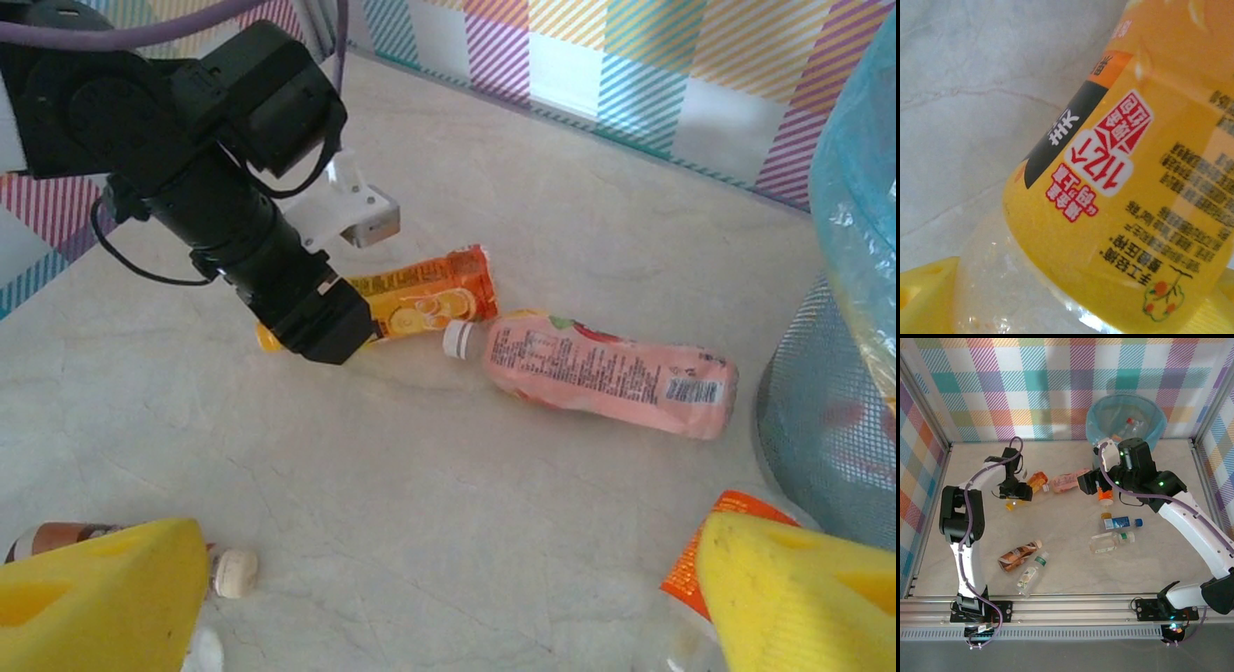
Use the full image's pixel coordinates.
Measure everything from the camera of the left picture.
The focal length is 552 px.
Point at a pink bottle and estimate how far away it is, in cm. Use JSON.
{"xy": [604, 371], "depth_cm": 38.2}
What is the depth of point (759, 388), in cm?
41.1
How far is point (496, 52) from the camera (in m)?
0.620
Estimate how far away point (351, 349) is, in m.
0.410
